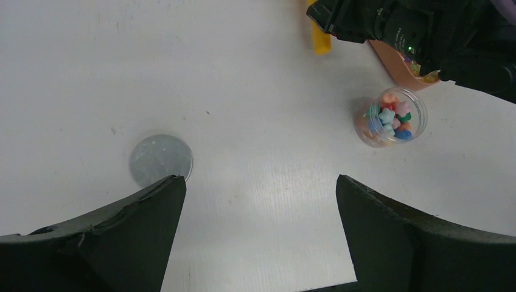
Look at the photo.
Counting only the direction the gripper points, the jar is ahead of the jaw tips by 21 centimeters.
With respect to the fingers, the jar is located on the right.
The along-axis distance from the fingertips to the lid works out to 14 centimeters.
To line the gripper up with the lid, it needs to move 14 centimeters to the left.
